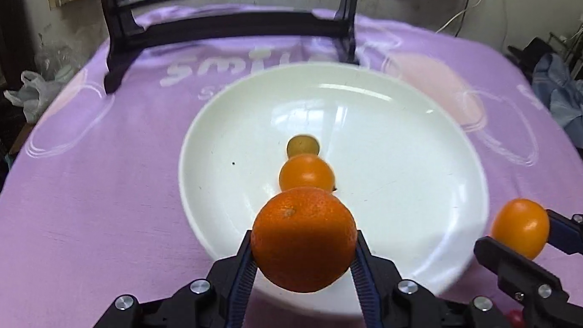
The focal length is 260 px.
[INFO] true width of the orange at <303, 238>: 4.3 cm.
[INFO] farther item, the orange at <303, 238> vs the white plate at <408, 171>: The white plate.
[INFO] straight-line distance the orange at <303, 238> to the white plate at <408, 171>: 16.4 cm.
